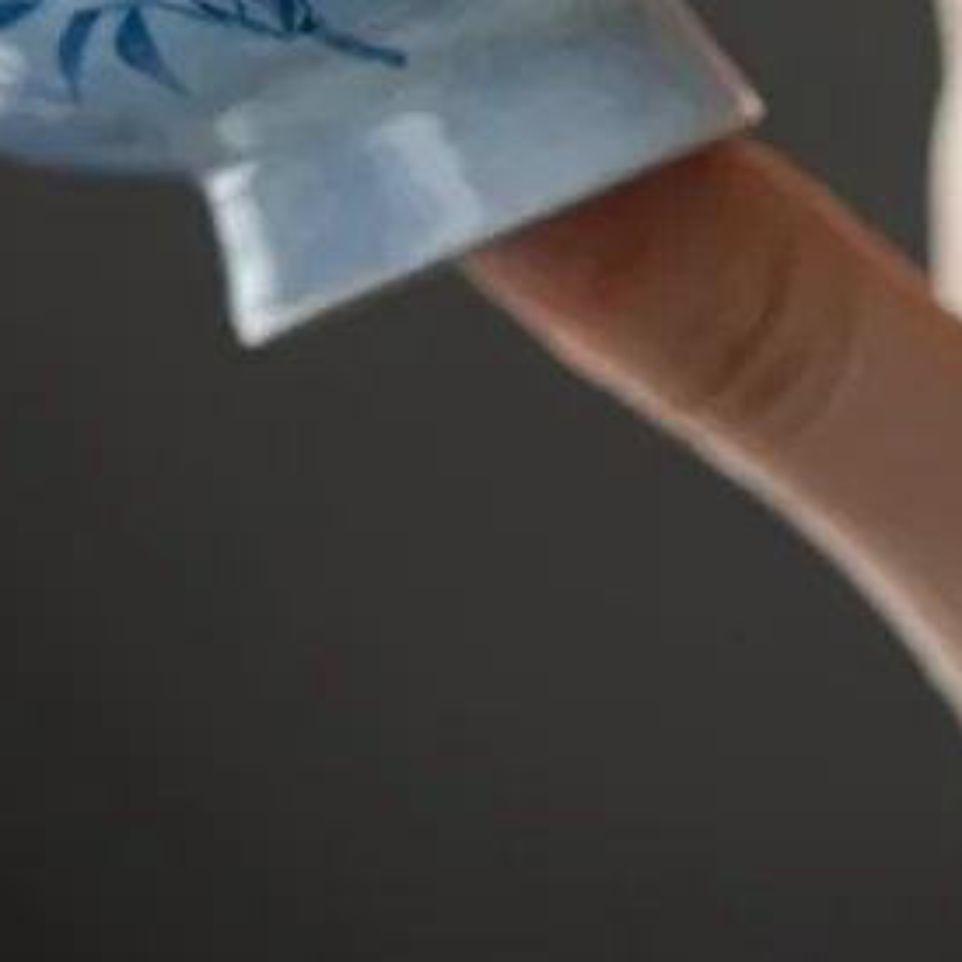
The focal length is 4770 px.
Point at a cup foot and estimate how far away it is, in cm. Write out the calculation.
Position in the image: (470, 159)
Endpoints: (225, 264), (722, 54)
Size in the image = sqrt((722 - 225)^2 + (264 - 54)^2) = 540 px
Physical size: about 3.4 cm
Depth = focal length * physical size / size in the image = 4770 * 3.4 / 540 = 30.0 cm
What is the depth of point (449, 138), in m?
0.30
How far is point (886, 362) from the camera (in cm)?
31.0
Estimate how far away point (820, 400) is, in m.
0.31
